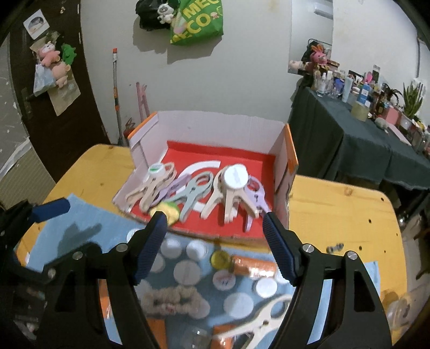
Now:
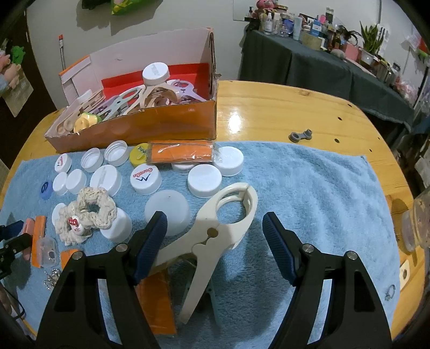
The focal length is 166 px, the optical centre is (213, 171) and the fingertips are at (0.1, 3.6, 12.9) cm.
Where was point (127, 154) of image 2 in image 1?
[208, 256]
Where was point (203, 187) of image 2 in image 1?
[264, 294]
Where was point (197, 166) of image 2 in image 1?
[263, 278]
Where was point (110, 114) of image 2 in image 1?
[187, 206]
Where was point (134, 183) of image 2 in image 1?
[217, 285]
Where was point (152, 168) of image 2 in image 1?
[231, 275]
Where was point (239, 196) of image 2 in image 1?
[284, 300]
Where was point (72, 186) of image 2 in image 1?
[155, 270]
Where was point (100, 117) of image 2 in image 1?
[178, 209]
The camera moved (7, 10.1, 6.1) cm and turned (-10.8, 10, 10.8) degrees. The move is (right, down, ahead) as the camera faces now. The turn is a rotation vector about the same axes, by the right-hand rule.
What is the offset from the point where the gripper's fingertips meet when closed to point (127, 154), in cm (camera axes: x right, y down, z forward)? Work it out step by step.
Same point in image 1: (208, 256)
Lens distortion: too large to triangulate
Depth ≈ 17.3 cm
Right of the camera ≈ -9.9 cm
Down from the camera ≈ -1.9 cm
Offset = (right, down, depth) − fingertips = (-9.9, -1.9, 17.3) − (0.1, 3.6, 12.9) = (-10.0, -5.5, 4.4) cm
Would closing now pinch that exact spot? no
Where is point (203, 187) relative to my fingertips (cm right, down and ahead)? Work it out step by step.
Same point in image 1: (264, 294)
Lens distortion: too large to triangulate
Depth ≈ 14.2 cm
Right of the camera = (x − centre x) × depth ÷ focal length = (203 − 213) × 14.2 ÷ 166 = -0.9 cm
Down from the camera = (y − centre y) × depth ÷ focal length = (187 − 171) × 14.2 ÷ 166 = 1.4 cm
Offset = (right, down, depth) − fingertips = (-0.9, 1.4, 14.2) − (0.1, 3.6, 12.9) = (-1.0, -2.2, 1.3) cm
Would closing now pinch that exact spot? no
